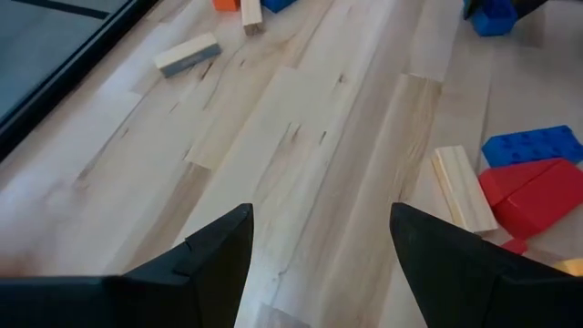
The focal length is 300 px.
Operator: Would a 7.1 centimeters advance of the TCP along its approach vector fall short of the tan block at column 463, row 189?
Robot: yes
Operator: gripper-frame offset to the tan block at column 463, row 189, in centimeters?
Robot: The fingertips will meet the tan block at column 463, row 189 after a gripper-frame move of 12.6 centimeters to the right, 4.2 centimeters down and 12.0 centimeters forward.
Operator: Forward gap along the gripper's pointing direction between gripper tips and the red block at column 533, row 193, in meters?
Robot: About 0.098 meters along the axis.
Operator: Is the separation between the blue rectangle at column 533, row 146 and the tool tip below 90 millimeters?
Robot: no
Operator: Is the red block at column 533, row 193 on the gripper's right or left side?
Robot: Confirmed: right.
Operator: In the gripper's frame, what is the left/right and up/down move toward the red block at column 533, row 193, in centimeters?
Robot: The gripper should go 16.4 centimeters to the right and 3.6 centimeters down.
